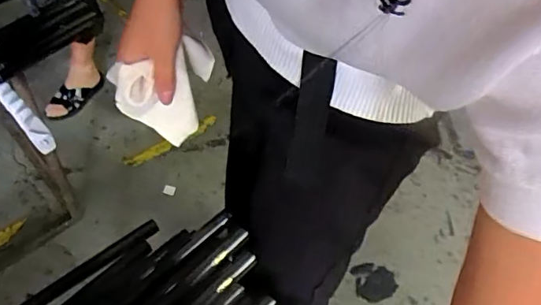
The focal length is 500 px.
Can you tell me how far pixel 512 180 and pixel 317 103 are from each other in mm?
279

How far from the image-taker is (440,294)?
119.6 centimetres

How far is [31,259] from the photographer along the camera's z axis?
1.132 metres

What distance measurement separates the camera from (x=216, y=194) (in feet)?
4.305

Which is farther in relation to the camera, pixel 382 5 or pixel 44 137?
pixel 44 137

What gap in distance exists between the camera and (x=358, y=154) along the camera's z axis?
50.8cm

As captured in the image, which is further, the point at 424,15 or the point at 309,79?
the point at 309,79

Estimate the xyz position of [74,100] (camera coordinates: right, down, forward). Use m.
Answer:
(-0.592, -0.156, 1.422)

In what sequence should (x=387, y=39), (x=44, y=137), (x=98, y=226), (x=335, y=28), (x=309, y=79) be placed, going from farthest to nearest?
(x=98, y=226), (x=44, y=137), (x=309, y=79), (x=335, y=28), (x=387, y=39)

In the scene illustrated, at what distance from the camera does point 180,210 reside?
50.02 inches

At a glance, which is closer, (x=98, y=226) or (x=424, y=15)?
(x=424, y=15)

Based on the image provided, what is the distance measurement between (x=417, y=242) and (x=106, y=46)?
112.7cm

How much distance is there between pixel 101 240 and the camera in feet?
3.843

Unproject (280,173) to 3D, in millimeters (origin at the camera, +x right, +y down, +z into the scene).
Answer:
(9, 23, 551)

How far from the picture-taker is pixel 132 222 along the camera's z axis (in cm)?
122.8

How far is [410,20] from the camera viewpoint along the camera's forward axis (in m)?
0.212

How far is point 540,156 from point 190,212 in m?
1.130

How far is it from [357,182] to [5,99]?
564 millimetres

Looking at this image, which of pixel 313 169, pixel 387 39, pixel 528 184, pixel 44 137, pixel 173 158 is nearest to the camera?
pixel 528 184

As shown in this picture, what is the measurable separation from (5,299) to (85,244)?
212 mm

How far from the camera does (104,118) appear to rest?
145.1 centimetres

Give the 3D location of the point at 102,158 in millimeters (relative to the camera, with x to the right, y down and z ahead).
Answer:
(-469, 16, 1335)

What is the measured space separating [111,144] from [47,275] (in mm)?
397
